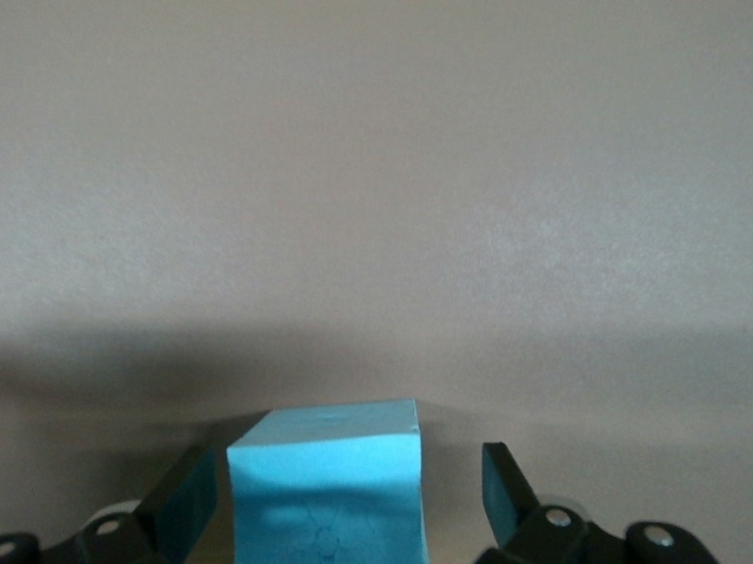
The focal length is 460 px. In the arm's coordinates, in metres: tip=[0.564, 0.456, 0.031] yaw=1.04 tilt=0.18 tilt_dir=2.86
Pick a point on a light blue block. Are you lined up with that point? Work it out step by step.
Light blue block: pixel (326, 482)
Going straight down, the gripper lands at: (349, 449)
Offset right in the picture ≈ -0.004 m
Offset up in the picture ≈ -0.001 m
Picture right, in the arm's axes = (cos(yaw), sin(yaw)) = (cos(1.04), sin(1.04)) = (0.506, 0.862)
Picture up, in the arm's axes = (-sin(yaw), cos(yaw)) = (-0.862, 0.506)
Move = offset right · picture right + offset up · picture up = -0.004 · (0.506, 0.862) + (-0.001) · (-0.862, 0.506) = (-0.001, -0.004) m
New position = tip + move = (0.564, 0.456) + (-0.001, -0.004) = (0.563, 0.452) m
Length of the move = √((-0.001)² + (-0.004)²) = 0.004 m
Lined up (within 0.02 m)? 0.004 < 0.02, so yes
